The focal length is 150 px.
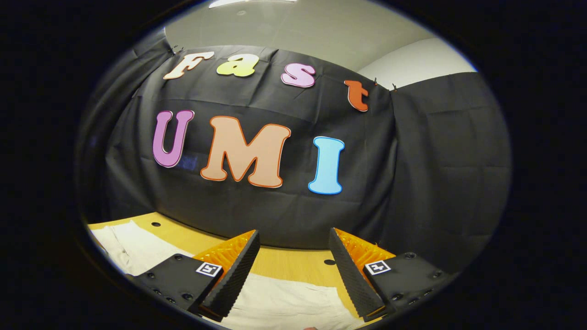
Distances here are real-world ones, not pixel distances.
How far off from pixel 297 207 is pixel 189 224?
56.5cm

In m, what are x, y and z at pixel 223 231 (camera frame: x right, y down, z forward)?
(-0.325, 0.328, 0.562)

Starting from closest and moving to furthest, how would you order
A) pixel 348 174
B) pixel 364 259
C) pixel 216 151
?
pixel 364 259
pixel 216 151
pixel 348 174

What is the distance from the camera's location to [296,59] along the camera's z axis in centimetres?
65.3

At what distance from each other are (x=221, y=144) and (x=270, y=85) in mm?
396

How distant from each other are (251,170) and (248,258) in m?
0.502

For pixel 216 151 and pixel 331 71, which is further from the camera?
pixel 331 71

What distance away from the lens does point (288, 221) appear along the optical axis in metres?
0.599

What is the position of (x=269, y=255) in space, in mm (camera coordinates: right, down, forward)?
(-104, 426, 520)

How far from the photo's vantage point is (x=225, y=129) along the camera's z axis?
54.6 centimetres

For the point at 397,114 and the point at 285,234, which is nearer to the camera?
the point at 285,234

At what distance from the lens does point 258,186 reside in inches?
23.00

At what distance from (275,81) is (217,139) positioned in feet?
1.407

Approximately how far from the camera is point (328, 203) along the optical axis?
0.634 m

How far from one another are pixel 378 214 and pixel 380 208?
0.043 metres

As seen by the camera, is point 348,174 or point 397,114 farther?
point 397,114

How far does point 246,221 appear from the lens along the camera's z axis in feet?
1.889

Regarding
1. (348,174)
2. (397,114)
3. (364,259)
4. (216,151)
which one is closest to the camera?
(364,259)

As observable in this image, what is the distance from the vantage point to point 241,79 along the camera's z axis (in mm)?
565

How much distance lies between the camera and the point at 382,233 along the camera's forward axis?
718 mm

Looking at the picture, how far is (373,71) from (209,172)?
7.152 feet

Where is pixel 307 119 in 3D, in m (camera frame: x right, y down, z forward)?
(0.063, -0.256, 0.637)

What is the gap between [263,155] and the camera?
0.584m
